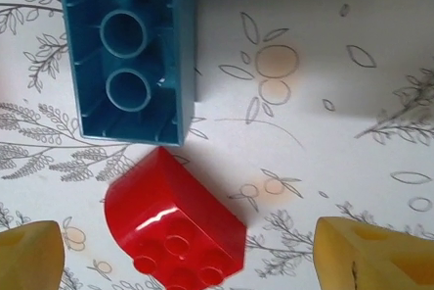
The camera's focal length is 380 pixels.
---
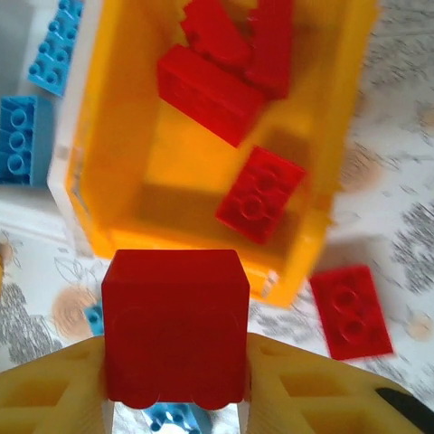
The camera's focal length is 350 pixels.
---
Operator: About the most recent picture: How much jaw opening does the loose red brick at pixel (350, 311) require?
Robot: My estimate is 3.1 cm.
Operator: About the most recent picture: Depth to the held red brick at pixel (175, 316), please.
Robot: 7.7 cm.
